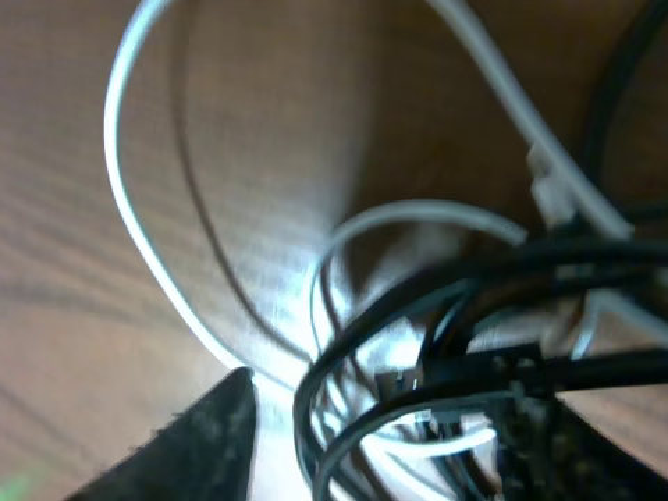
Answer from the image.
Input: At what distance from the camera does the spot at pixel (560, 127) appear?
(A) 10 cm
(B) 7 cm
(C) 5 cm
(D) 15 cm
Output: (A) 10 cm
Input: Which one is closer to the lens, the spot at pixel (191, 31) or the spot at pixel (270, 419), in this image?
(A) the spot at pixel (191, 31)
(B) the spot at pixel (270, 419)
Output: (A) the spot at pixel (191, 31)
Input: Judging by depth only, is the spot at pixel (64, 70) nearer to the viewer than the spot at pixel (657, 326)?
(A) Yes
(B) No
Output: (B) No
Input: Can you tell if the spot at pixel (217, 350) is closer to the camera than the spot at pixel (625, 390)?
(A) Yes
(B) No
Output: (B) No
